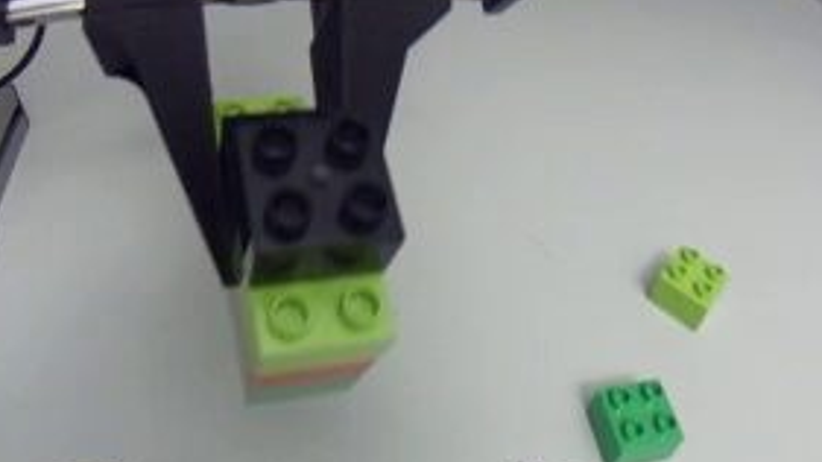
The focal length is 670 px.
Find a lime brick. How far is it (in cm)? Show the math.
Position in the image: (320, 323)
Endpoints: (242, 333), (391, 315)
Apparent size = √((391 - 242)² + (333 - 315)²) = 150 px
Real size ≈ 3.3 cm
Depth = focal length · real size / apparent size = 670 · 3.3 / 150 = 14.7 cm
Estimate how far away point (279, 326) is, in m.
0.141
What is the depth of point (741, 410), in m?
0.271
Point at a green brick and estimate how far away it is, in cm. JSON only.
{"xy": [633, 413], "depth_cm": 25.4}
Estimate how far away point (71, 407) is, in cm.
28.9
